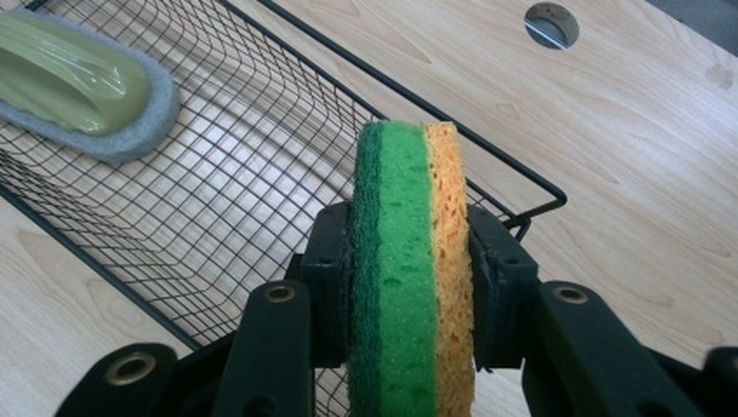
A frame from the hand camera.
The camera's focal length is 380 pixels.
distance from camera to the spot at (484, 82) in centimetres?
30.3 cm.
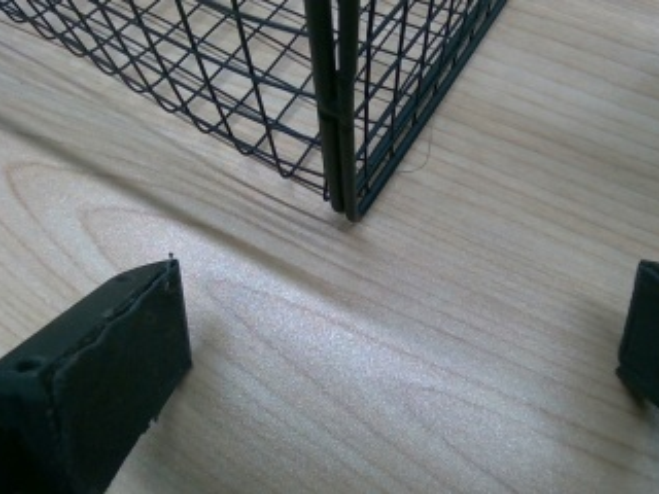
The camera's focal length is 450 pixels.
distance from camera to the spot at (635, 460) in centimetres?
8.1 cm.
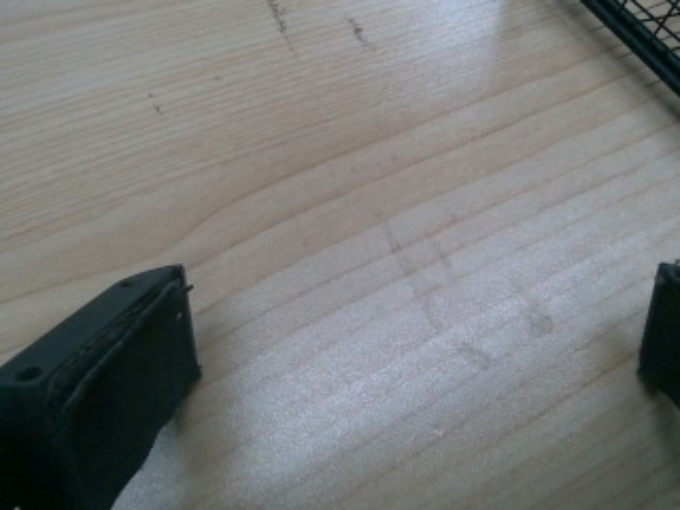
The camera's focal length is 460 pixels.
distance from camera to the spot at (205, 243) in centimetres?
11.0 cm.
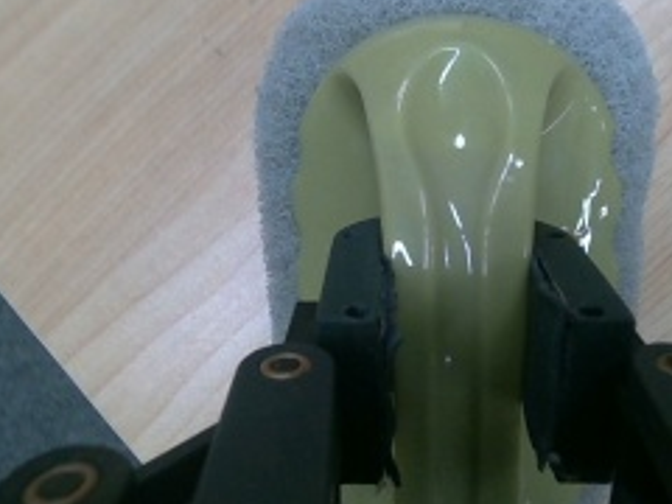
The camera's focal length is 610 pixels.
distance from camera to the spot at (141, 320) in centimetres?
19.3 cm.
